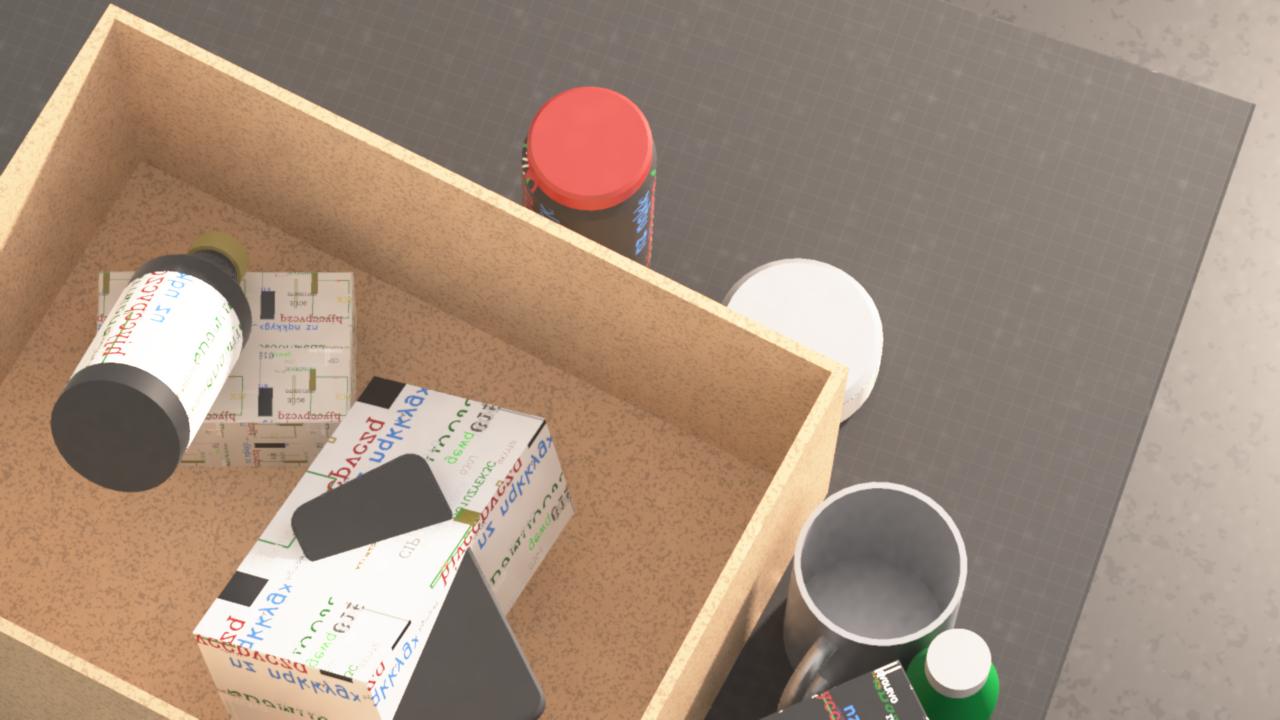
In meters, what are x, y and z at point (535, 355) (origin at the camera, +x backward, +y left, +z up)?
(-2.402, 0.053, 0.002)

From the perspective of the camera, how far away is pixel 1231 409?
3083 mm

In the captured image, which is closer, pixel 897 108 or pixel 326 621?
pixel 326 621

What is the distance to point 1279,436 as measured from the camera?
307.7 centimetres

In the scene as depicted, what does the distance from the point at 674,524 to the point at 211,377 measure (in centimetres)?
26.5

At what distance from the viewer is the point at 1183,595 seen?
9.956 ft

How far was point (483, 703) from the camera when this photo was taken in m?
2.21

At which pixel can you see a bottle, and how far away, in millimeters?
(155, 367), 2212 millimeters

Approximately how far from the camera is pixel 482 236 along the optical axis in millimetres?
2295

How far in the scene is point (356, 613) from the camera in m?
2.22

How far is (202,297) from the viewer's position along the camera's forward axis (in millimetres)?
2262

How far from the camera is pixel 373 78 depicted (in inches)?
96.99

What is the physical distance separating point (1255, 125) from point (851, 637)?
3.303ft

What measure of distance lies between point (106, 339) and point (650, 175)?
27.8 centimetres

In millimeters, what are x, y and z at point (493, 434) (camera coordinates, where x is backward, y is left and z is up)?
(-2285, 71, -36)

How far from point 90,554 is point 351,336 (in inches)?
6.75
